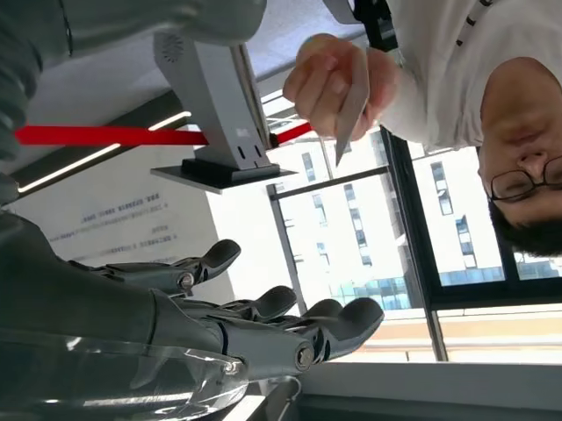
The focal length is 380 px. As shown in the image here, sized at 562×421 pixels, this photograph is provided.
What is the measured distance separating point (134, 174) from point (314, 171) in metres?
1.839

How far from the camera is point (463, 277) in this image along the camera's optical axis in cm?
345.4

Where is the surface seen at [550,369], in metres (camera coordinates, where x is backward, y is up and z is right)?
(-2.714, -1.148, 1.936)

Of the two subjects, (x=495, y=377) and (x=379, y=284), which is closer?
(x=495, y=377)

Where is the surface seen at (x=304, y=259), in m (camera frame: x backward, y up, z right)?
(-4.280, -0.551, 0.260)

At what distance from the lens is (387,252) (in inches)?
152.21

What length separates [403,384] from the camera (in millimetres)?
3217

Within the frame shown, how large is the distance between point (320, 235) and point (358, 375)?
4.804 ft

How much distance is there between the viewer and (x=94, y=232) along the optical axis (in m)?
3.990

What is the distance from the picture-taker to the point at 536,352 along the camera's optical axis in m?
3.516

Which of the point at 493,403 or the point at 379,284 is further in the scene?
the point at 379,284

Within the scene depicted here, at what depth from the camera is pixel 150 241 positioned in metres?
3.625

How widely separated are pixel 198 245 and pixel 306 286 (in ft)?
4.934

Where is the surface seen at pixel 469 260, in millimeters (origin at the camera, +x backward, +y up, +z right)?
(-3423, -449, 1698)

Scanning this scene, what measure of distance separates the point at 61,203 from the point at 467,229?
4.195 meters

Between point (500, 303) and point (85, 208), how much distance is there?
162.10 inches

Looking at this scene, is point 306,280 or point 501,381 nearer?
point 501,381

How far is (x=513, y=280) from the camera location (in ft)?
10.545

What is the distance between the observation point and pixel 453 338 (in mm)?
3834

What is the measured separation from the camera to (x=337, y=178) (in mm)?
3986

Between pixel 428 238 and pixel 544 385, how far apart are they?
4.603 feet
